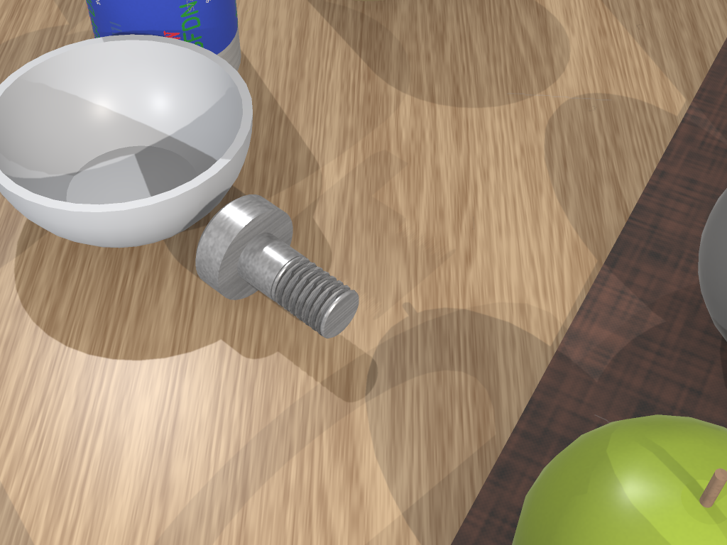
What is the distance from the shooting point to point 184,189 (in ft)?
0.906

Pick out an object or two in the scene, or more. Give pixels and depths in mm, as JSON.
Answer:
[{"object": "bowl", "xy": [122, 138], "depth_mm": 333}]

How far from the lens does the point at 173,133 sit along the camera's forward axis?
1.092 feet

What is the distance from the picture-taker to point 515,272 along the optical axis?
0.304 m

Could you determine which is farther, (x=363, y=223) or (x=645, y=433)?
(x=363, y=223)

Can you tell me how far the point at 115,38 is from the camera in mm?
322

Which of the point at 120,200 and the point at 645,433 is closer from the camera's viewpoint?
the point at 645,433

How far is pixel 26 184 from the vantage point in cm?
30.6

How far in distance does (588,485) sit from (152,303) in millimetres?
151

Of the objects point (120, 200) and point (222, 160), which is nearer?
point (222, 160)

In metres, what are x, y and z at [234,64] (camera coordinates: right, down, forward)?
(-0.048, -0.077, 0.364)

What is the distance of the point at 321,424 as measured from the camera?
0.876 feet

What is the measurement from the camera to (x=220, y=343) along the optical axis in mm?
285

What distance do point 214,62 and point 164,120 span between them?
3.2 centimetres

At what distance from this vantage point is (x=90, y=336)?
0.938 feet

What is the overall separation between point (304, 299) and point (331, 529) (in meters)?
0.063

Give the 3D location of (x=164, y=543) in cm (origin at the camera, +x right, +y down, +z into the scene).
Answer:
(-4.9, 6.7, 24.4)

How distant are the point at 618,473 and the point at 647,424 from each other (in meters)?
0.016
